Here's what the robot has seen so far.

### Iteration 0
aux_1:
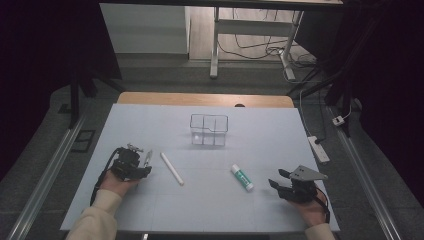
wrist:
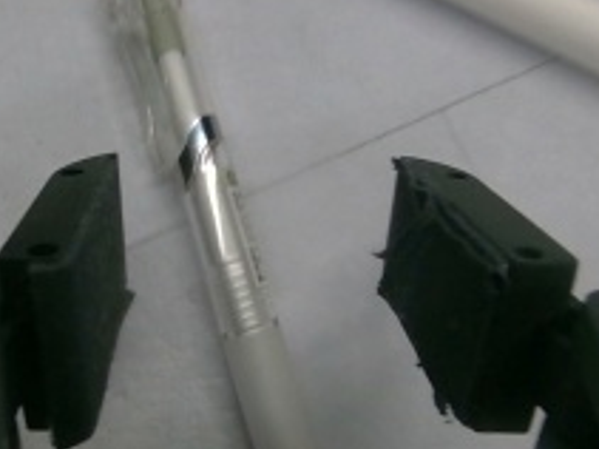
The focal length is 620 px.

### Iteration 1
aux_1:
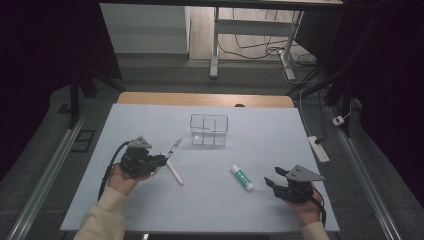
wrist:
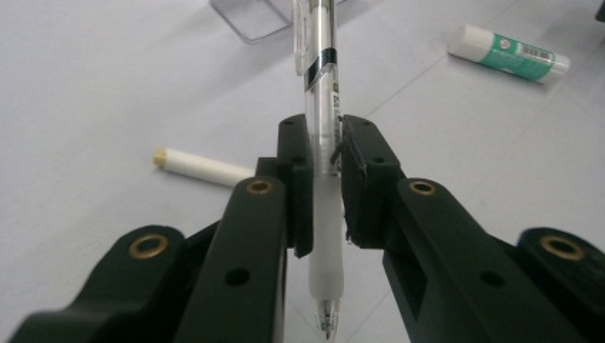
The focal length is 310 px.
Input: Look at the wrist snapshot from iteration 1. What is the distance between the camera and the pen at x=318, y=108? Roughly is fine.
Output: about 4 inches
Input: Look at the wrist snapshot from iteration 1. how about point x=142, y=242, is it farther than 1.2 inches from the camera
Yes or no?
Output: yes
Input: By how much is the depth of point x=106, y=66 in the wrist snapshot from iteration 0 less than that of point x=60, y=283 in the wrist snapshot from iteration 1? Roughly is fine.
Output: 1 inch
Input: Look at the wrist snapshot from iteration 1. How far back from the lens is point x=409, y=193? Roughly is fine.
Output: about 3 inches
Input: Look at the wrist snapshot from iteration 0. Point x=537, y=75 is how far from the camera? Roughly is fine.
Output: about 6 inches
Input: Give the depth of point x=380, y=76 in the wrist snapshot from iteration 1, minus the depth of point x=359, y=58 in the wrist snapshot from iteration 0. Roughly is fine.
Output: 4 inches
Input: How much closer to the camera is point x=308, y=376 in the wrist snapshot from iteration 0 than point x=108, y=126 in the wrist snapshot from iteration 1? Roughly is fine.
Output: 3 inches
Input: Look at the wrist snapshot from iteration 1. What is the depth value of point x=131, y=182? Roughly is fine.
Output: about 7 inches
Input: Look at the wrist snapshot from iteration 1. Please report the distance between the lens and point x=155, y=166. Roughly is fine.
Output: about 7 inches
